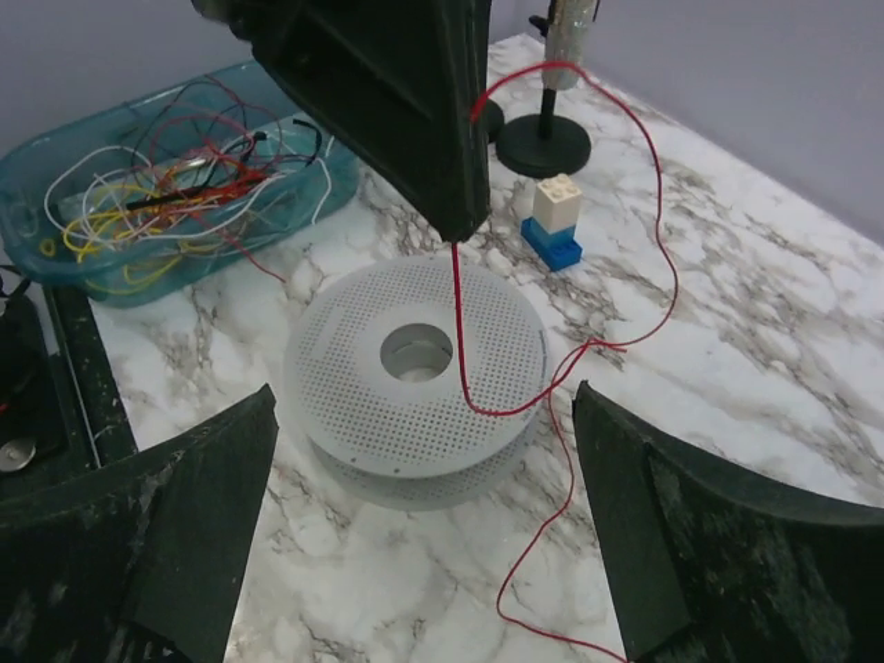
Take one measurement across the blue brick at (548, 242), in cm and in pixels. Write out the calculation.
Real size: about 3.8 cm
Opposite edges: (536, 253), (565, 229)
Apparent size = sqrt((565 - 536)^2 + (253 - 229)^2) = 38 px
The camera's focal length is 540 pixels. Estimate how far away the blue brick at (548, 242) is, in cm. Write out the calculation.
Distance = focal length * real size / apparent size = 540 * 3.8 / 38 = 54.0 cm
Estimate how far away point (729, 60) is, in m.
0.61
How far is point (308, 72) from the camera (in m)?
0.17
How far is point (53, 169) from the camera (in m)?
0.58
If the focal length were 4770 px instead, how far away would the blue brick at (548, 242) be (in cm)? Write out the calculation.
Distance = focal length * real size / apparent size = 4770 * 3.8 / 38 = 477.0 cm
